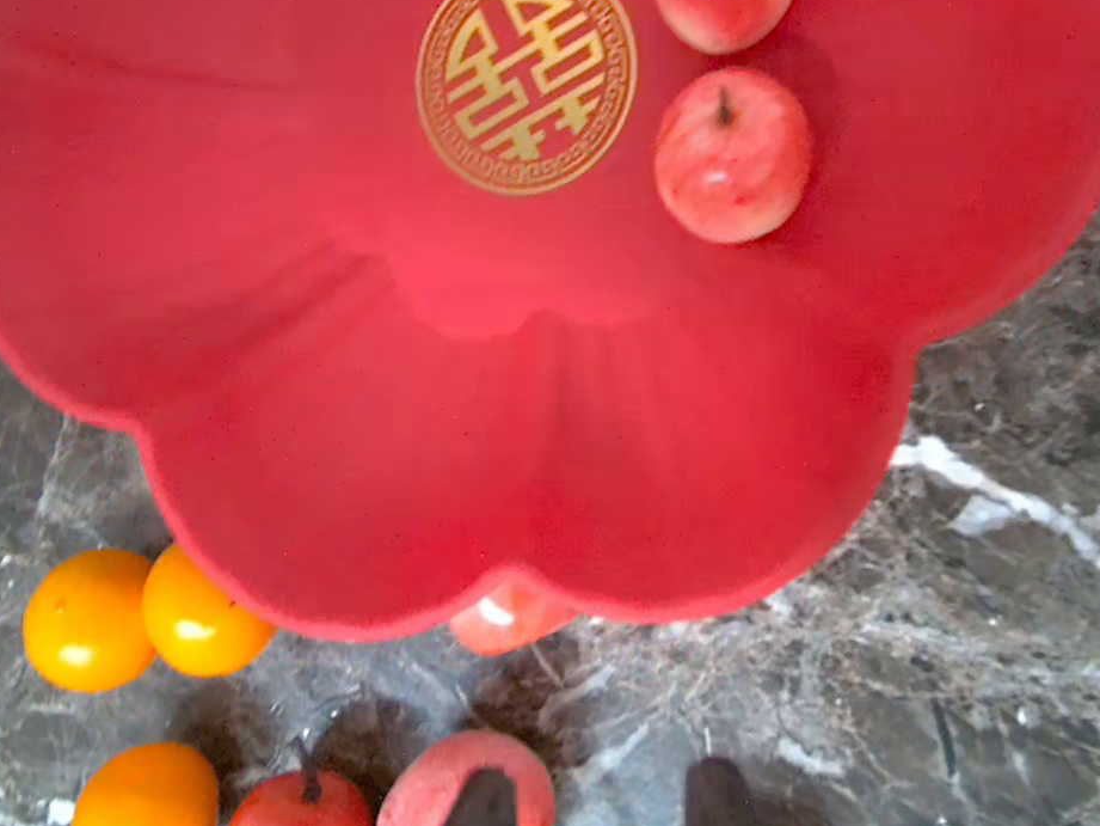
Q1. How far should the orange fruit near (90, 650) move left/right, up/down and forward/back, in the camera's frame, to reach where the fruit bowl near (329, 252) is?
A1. 5.3 cm to the right / 9.3 cm up / 1.8 cm forward

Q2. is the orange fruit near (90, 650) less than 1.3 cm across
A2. no

